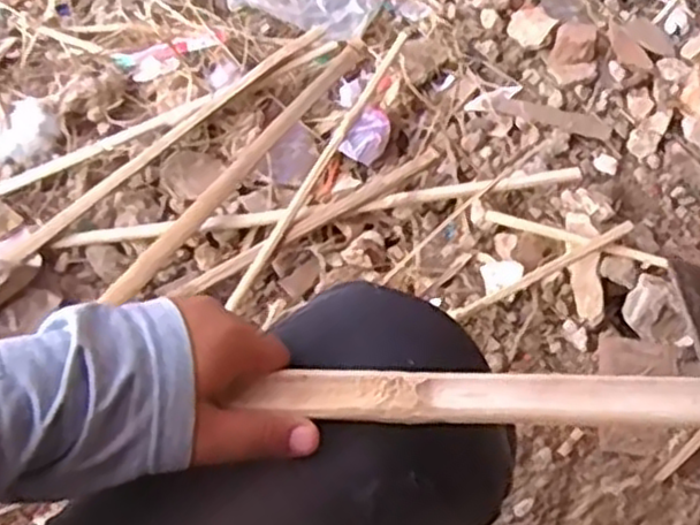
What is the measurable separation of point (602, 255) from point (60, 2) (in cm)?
83.8

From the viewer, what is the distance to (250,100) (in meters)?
1.046

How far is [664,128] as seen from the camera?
1.060 meters

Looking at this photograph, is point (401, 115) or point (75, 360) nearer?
point (75, 360)

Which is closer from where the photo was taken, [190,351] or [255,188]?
[190,351]

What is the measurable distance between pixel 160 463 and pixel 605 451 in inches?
22.38

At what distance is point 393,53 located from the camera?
3.455 feet

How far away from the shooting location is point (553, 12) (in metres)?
1.156

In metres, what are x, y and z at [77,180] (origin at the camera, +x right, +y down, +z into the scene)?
(-0.328, -0.103, 0.995)

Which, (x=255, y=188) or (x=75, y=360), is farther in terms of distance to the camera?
(x=255, y=188)

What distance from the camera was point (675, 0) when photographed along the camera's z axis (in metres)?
1.191

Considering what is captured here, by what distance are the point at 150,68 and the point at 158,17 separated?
10.5cm

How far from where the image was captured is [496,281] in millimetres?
932

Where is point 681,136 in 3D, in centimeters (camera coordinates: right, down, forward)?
(44.3, -16.9, 105.3)

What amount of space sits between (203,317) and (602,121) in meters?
0.772

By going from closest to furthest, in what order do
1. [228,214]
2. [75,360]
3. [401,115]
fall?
[75,360] → [228,214] → [401,115]

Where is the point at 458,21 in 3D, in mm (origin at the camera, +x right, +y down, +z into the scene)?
(161, -355, 1151)

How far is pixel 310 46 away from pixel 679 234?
1.754 ft

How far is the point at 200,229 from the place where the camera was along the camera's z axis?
0.949m

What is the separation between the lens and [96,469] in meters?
0.426

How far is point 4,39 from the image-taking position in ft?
3.654

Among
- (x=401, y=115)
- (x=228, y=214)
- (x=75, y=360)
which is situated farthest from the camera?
(x=401, y=115)

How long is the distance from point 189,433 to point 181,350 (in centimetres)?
4.1
